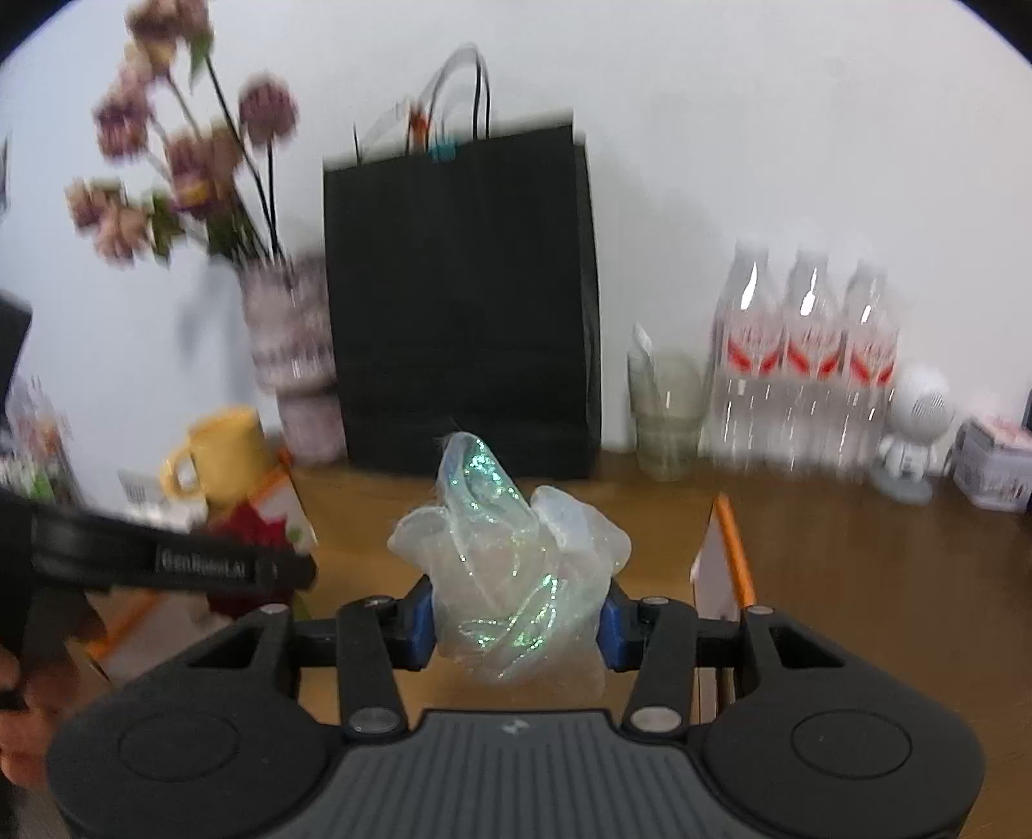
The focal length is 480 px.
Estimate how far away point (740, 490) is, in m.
0.429
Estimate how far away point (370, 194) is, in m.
0.379
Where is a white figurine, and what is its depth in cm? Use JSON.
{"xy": [922, 409], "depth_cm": 34.2}
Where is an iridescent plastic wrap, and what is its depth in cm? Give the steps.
Pixel: (521, 575)
Opposite edges: (461, 663), (564, 492)
Apparent span = sqrt((564 - 461)**2 + (663 - 492)**2) = 200 px
Actual span ~ 5.5 cm
Depth = focal length * actual span / apparent span = 480 * 5.5 / 200 = 13.2 cm
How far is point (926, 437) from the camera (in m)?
0.356
